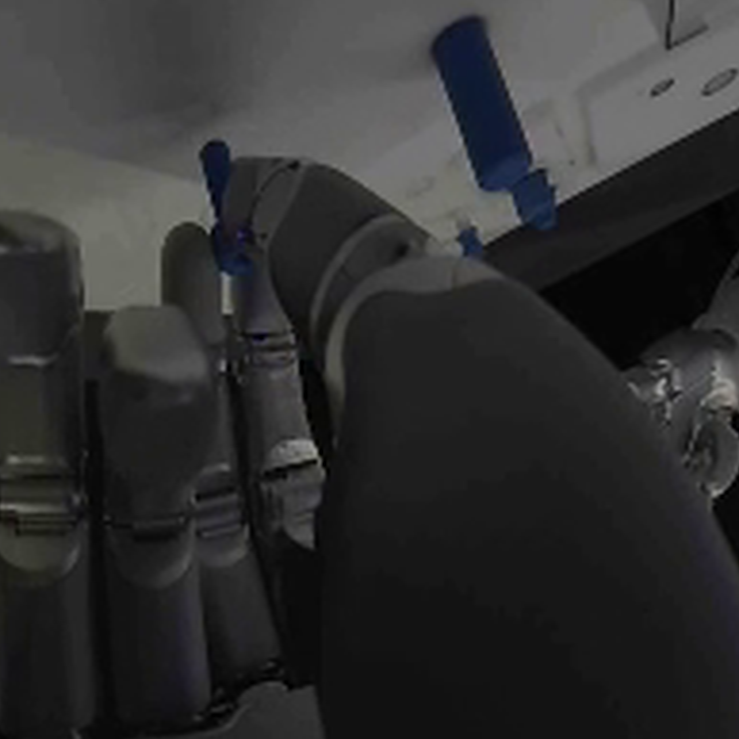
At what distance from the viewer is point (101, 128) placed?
105 millimetres

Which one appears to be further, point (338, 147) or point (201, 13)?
point (338, 147)

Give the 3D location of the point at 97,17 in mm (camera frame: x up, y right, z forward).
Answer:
(51, -50, 79)

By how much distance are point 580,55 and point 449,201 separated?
0.340 feet

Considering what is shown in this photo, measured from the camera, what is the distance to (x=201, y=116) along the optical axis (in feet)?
0.388

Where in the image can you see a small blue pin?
(216, 174)

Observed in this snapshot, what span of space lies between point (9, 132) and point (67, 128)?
13mm

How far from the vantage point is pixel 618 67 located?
0.646 feet

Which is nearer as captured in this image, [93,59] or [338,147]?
[93,59]

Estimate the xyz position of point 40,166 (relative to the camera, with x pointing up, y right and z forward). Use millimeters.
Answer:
(44, -89, 120)

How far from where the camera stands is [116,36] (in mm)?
85

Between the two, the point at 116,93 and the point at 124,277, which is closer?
the point at 116,93

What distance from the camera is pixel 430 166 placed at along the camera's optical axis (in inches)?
8.92

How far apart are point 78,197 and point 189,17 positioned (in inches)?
2.97

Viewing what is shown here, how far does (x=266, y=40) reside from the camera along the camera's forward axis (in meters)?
0.105

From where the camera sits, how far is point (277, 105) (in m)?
0.129

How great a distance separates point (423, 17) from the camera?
0.119 meters

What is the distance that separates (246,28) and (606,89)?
173 millimetres
